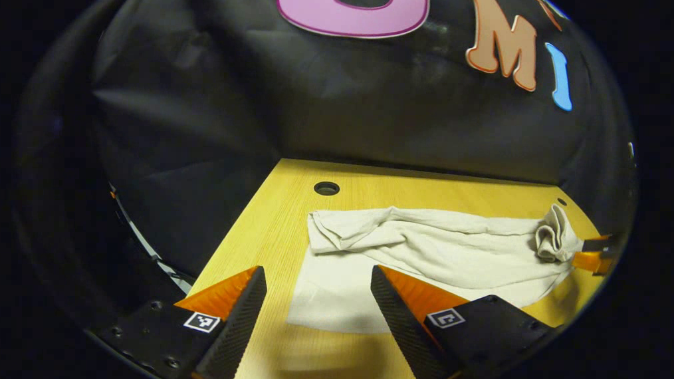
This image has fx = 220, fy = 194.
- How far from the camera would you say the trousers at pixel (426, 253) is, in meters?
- 0.276 meters
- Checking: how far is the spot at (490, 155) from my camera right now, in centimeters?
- 47.1 centimeters
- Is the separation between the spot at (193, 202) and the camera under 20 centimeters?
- No
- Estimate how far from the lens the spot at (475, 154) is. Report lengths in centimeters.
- 47.2 centimeters
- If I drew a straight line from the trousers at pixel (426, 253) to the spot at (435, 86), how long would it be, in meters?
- 0.342 meters
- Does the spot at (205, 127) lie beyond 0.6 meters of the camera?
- No
